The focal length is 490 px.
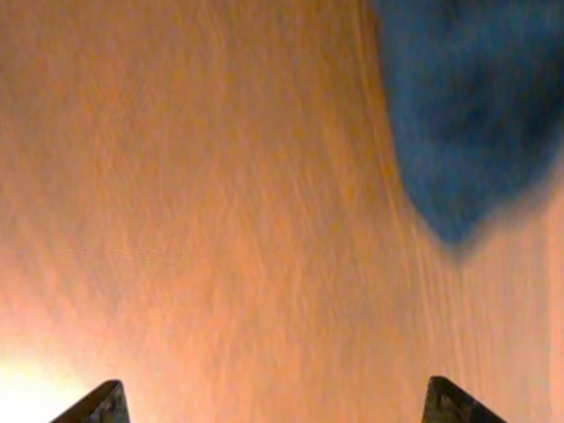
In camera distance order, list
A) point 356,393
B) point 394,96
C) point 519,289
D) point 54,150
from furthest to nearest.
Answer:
point 519,289
point 356,393
point 394,96
point 54,150

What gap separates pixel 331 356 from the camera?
24.5 centimetres

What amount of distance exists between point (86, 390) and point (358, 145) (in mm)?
152

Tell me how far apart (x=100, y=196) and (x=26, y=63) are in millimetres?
48

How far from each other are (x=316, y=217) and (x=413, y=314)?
0.303 feet

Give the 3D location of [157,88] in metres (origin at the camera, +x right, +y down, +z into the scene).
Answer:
(-0.043, -0.042, 0.169)

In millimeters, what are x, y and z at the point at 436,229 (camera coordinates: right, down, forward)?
(79, 9, 250)

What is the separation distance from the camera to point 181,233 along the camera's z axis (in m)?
0.188

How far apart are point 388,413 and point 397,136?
16.4 centimetres

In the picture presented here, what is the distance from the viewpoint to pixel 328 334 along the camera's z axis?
23.9 cm

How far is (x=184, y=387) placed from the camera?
0.691 feet

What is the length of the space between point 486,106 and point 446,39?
43 mm

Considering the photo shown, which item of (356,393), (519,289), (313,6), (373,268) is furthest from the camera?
(519,289)

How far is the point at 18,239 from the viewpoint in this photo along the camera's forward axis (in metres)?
0.162

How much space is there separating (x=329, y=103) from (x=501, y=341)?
0.686 feet

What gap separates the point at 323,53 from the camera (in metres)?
0.193

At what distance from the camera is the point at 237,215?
0.197 meters

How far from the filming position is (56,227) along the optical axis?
0.167 meters

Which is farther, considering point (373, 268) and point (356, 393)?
point (356, 393)

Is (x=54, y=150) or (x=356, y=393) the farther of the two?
(x=356, y=393)

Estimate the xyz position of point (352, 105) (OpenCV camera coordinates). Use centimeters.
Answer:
(3.0, -4.4, 20.6)

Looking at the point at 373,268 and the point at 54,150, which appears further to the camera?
the point at 373,268

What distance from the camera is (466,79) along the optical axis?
0.224 m
